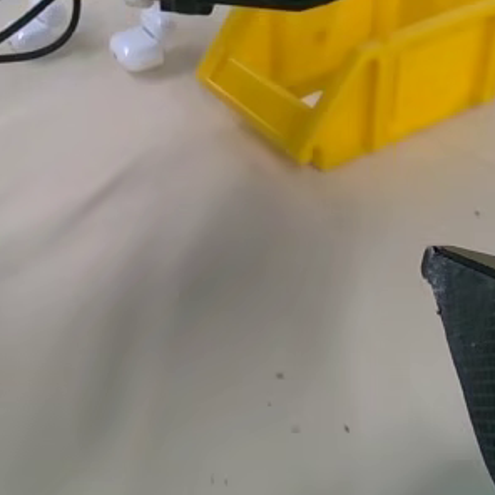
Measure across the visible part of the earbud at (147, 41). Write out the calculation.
True size ≈ 3.4 cm
Opposite edges: (134, 27), (163, 59)
Size in the image = √((163 - 134)² + (59 - 27)²) = 43 px
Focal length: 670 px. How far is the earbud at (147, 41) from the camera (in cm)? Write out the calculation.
Depth = focal length · true size / size in the image = 670 · 3.4 / 43 = 53.0 cm
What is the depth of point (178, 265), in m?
0.350
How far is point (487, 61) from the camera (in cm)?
40.1
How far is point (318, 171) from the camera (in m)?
0.395
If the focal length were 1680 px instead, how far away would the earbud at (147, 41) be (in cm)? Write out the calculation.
Depth = focal length · true size / size in the image = 1680 · 3.4 / 43 = 132.8 cm
